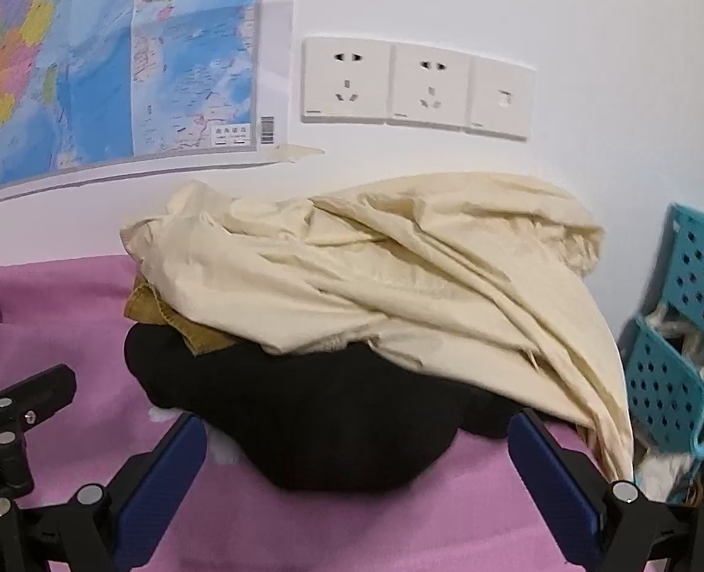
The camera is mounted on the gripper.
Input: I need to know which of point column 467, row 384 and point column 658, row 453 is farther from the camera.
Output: point column 658, row 453
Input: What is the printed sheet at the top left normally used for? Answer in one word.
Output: Navigation
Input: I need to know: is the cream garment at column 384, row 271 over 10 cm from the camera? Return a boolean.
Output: true
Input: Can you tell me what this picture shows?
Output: A robot's gripper jaws are in front of a pile of cream, black and mustard-brown fabric on a pink surface, with a map and wall sockets on the pale wall behind and teal baskets to the right.
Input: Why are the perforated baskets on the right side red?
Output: The perforated baskets on the right are actually teal, not red.
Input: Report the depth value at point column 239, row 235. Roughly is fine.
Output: 26 cm
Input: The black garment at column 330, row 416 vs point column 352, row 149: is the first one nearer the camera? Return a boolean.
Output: true
